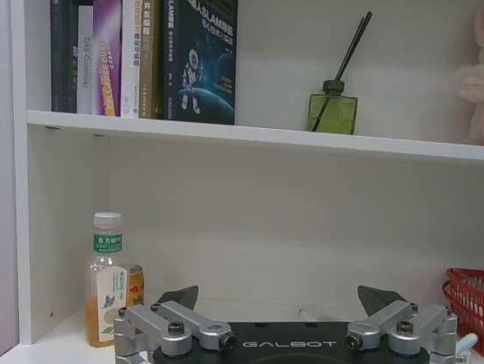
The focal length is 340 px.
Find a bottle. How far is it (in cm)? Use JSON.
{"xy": [106, 272], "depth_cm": 50.5}
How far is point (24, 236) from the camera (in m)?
0.485
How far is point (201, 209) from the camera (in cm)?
71.3
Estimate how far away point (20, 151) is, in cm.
41.1
